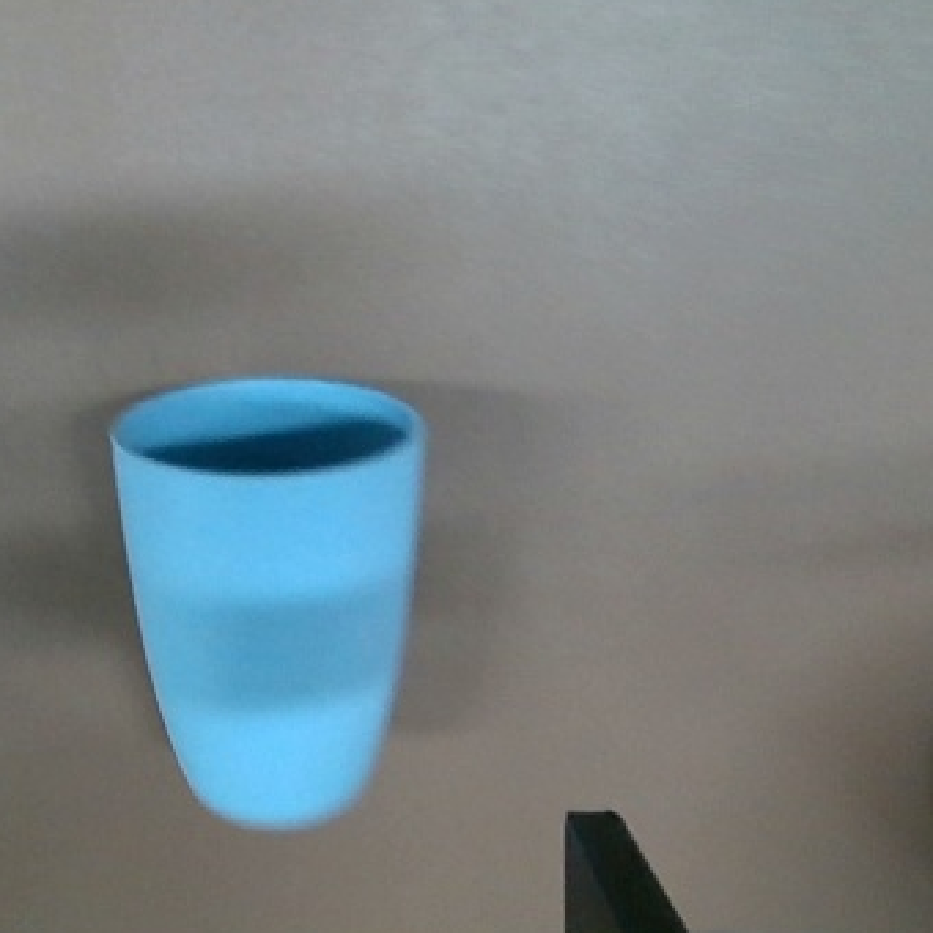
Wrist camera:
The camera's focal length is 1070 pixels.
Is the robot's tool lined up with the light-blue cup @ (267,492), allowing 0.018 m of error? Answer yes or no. no
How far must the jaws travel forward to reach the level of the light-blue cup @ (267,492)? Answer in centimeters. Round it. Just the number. 7
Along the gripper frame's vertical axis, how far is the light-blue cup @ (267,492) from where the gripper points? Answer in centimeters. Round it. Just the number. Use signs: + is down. -4
